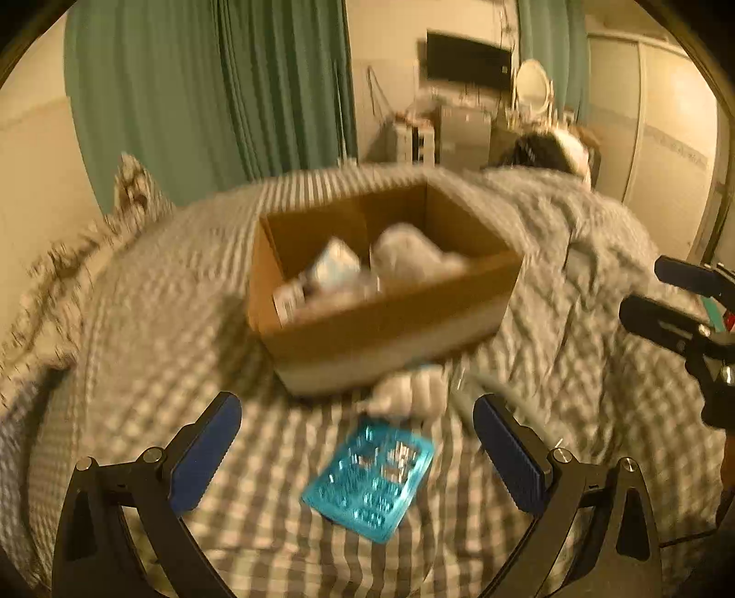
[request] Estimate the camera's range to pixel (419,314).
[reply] 0.203 m.
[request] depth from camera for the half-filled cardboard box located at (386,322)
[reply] 0.197 m.
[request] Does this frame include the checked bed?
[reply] Yes.
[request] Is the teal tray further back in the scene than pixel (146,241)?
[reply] No.
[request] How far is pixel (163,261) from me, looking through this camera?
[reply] 0.393 m.
